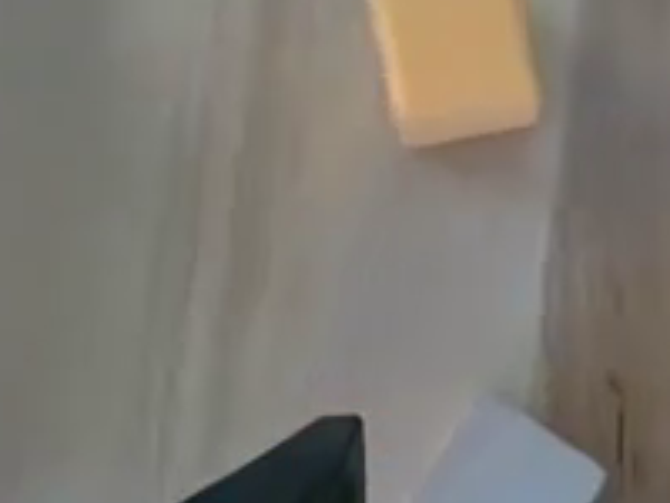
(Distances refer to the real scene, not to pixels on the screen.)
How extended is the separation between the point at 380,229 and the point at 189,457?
0.208 ft

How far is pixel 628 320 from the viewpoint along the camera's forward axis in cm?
22.9

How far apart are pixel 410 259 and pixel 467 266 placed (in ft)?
0.041

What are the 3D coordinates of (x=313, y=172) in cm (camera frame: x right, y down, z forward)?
(-0.4, -1.7, 24.5)

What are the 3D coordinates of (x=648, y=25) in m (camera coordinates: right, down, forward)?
(0.071, -0.051, 0.239)

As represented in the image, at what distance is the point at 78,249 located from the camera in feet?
0.818

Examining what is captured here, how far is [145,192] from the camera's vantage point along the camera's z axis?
24.9cm

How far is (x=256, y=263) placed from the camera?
0.243 m

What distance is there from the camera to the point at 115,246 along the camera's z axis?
0.248 metres

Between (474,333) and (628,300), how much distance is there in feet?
0.113

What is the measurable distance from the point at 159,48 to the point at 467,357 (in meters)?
0.098

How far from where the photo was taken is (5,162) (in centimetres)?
25.5

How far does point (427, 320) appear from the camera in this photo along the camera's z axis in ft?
0.773

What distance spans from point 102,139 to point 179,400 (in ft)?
0.199

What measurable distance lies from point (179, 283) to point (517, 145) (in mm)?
80

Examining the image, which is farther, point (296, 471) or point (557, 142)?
point (557, 142)

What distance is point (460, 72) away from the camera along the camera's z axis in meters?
0.215

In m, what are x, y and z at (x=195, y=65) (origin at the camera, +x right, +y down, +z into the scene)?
(-0.030, -0.041, 0.253)

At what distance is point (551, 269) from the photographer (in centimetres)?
23.3
